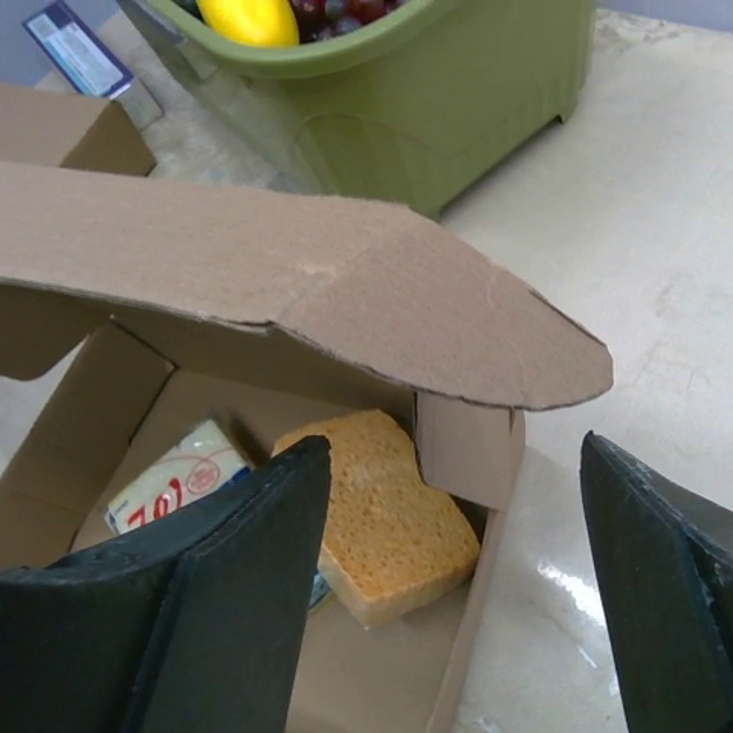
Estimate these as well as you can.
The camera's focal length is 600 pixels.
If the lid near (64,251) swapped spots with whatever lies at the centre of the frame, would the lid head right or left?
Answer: right
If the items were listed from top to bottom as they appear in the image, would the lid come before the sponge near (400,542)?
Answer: yes
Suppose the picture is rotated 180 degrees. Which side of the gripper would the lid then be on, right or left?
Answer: right
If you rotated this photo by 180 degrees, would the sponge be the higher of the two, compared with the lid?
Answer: yes
